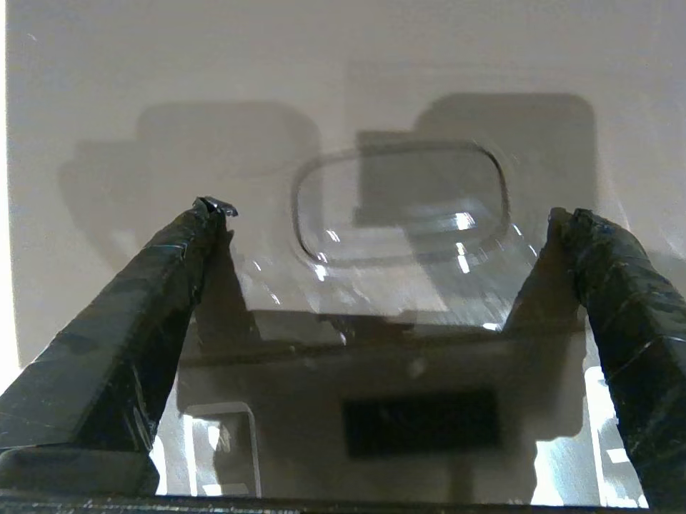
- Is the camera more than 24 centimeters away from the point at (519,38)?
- no
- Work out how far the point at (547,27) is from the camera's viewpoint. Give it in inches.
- about 6.0 inches
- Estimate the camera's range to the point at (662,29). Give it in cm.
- about 14.9 centimeters
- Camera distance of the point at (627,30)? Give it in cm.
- about 15.2 centimeters
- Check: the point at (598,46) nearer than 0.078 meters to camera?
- no
